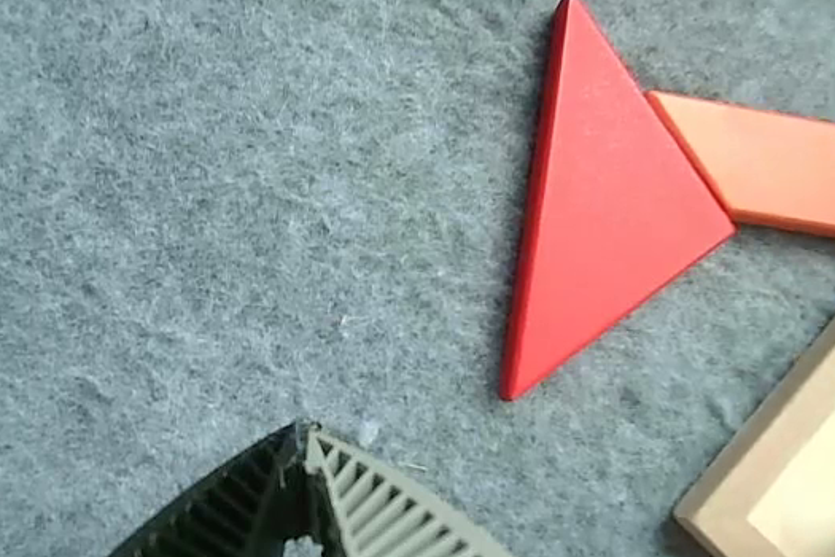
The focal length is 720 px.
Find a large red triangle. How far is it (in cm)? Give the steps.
Location: (624, 215)
Endpoints: (529, 195), (732, 225)
Span in pixels = √((732 - 529)² + (225 - 195)²) = 205 px
Real span ≈ 4.7 cm
Distance from the camera = focal length · real span / span in pixels = 720 · 4.7 / 205 = 16.5 cm
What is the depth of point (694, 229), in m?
0.165
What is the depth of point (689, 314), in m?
0.173
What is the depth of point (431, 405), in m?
0.165
